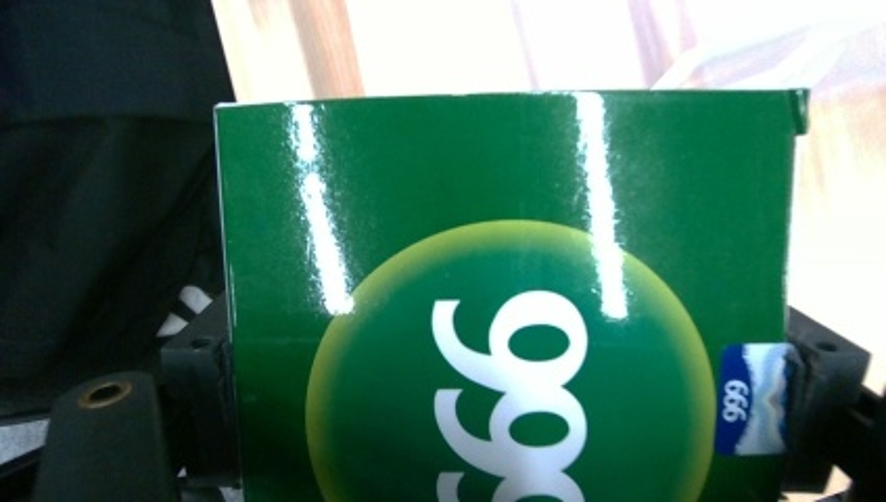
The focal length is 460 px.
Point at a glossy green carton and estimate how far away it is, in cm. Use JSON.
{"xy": [506, 254], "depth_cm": 6.4}
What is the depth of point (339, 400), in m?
0.07
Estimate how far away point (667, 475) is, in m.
0.07
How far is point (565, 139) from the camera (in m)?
0.06
